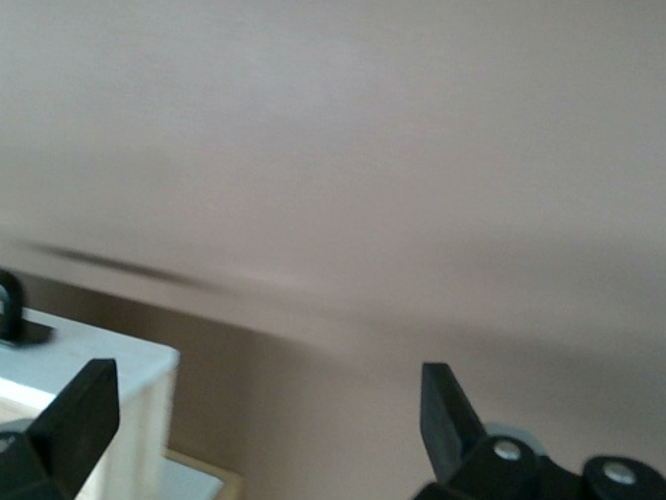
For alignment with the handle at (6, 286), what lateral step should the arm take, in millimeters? Left: 159 millimeters.
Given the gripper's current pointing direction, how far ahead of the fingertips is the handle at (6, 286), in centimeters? 12.7 centimeters.
